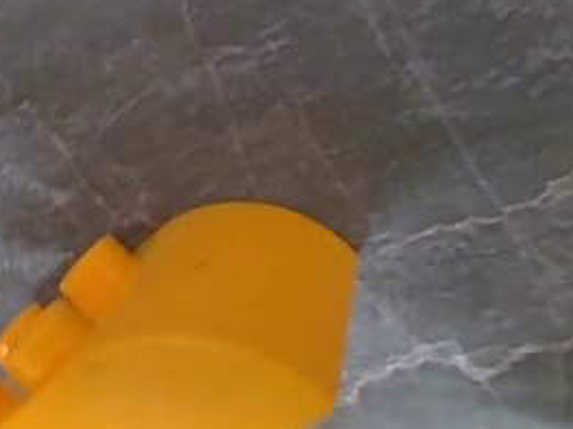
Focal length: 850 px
how far is it the spot at pixel x=227, y=142 to the orange bricks @ x=147, y=414
Answer:
Approximately 3.6 centimeters.
how far is it the spot at pixel x=491, y=397 to the spot at pixel x=258, y=295
Answer:
Approximately 4.0 centimeters.
how far is it the spot at pixel x=114, y=75 to the spot at pixel x=138, y=162
Answer:
Approximately 1.2 centimeters.
how far is it the spot at pixel x=249, y=120 to the spot at pixel x=53, y=260
Answer:
Approximately 3.5 centimeters.
What is the depth value of the orange bricks @ x=147, y=414?
Answer:
Approximately 8.3 centimeters.
the depth at the spot at pixel x=491, y=397?
Answer:
Approximately 11.3 centimeters.
From this vantage point, how far off is the spot at pixel x=258, y=295?
Answer:
Approximately 8.8 centimeters.
Tell me how far into the scene the spot at pixel x=114, y=75 sits, measured from the camera.
Answer:
Approximately 10.2 centimeters.
